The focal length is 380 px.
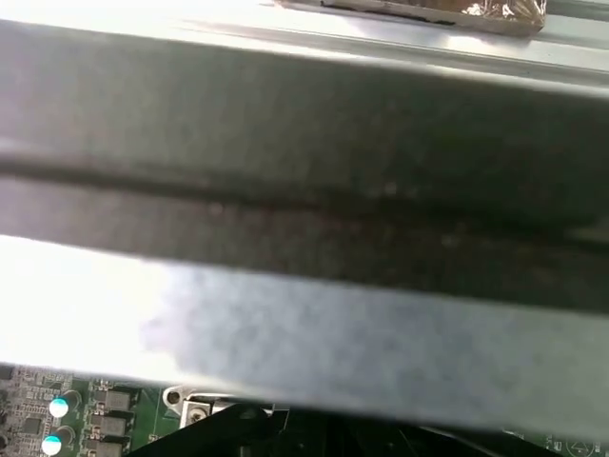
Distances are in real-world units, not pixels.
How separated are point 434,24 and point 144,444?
25.3 centimetres

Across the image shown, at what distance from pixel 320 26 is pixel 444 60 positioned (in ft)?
0.23

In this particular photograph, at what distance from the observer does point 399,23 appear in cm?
20.6

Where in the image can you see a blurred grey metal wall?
[304,190]

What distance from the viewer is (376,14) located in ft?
0.68

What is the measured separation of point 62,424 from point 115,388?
0.03 meters

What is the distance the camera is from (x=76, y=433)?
0.16 metres

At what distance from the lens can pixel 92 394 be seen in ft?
0.53

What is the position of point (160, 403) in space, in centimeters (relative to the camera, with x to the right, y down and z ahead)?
(-6.1, 7.4, 16.2)

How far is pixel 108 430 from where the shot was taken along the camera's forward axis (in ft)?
0.51

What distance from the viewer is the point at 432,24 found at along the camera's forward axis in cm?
20.6

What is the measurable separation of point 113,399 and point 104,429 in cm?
1.2

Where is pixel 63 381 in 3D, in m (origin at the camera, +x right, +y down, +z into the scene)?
(-0.104, 0.065, 0.163)

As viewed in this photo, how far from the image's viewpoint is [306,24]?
0.20 meters

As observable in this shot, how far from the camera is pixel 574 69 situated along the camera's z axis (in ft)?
0.67
